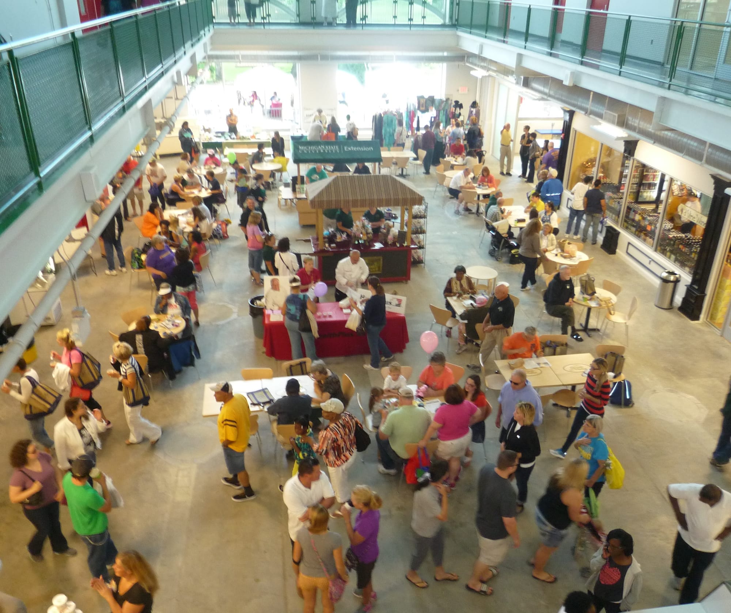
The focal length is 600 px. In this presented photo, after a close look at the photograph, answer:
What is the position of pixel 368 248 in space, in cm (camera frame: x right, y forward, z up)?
(7, 1231, 119)

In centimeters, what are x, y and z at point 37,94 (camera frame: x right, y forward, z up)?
(-232, 424, 150)

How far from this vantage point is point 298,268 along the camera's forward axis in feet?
34.8

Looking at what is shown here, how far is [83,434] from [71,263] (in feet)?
7.74

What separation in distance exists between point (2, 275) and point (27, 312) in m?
7.45

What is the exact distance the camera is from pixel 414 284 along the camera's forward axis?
41.3ft

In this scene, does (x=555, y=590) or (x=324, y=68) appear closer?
(x=555, y=590)

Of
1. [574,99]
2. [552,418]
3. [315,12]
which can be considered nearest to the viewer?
[552,418]

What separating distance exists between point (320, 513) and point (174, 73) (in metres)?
8.90

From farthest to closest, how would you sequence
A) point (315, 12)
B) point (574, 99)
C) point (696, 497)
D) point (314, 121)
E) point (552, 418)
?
point (314, 121) > point (315, 12) > point (574, 99) > point (552, 418) > point (696, 497)

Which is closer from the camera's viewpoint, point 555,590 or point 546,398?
point 555,590

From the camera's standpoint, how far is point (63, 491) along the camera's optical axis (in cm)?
557

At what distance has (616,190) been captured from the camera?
1475 centimetres

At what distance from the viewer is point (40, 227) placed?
4.32 metres

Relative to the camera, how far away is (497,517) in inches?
212

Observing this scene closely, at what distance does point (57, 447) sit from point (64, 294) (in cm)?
673

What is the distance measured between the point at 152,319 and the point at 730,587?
8005 millimetres

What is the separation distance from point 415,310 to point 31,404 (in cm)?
670

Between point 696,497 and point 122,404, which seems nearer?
point 696,497

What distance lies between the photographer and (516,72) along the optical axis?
49.2 feet

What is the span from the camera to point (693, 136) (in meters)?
8.33

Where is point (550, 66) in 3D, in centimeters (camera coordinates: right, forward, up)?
(398, 1287, 517)

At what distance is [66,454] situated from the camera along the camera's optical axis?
6348 mm
